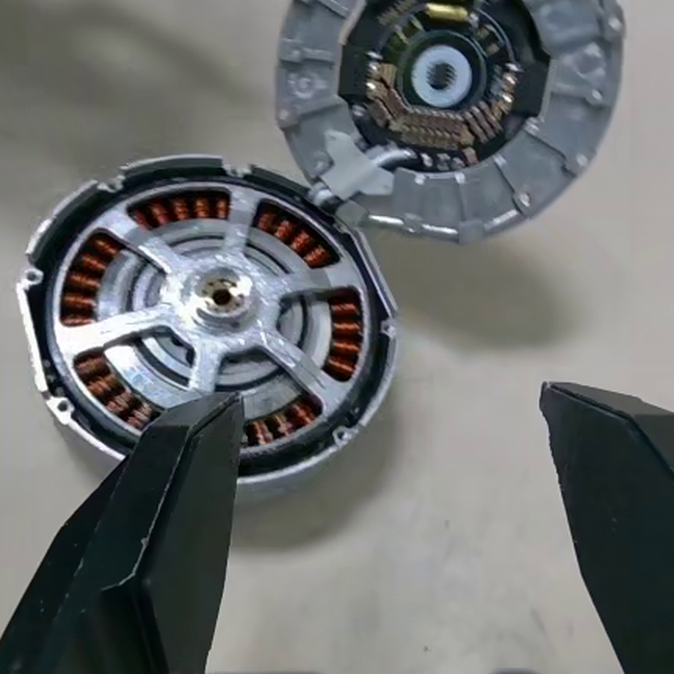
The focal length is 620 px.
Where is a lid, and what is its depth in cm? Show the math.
Pixel: (445, 94)
Opposite edges: (278, 104), (613, 104)
Apparent size = 613 - 278 = 335 px
True size ≈ 9.0 cm
Distance from the camera = focal length × true size / apparent size = 620 × 9.0 / 335 = 16.7 cm
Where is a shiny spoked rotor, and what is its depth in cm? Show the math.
Pixel: (188, 278)
Opposite edges: (23, 279), (392, 355)
Apparent size = √((392 - 23)² + (355 - 279)²) = 377 px
True size ≈ 9.3 cm
Distance from the camera = focal length × true size / apparent size = 620 × 9.3 / 377 = 15.3 cm
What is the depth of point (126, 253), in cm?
16.1
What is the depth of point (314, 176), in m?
0.176
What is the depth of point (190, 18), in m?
0.238
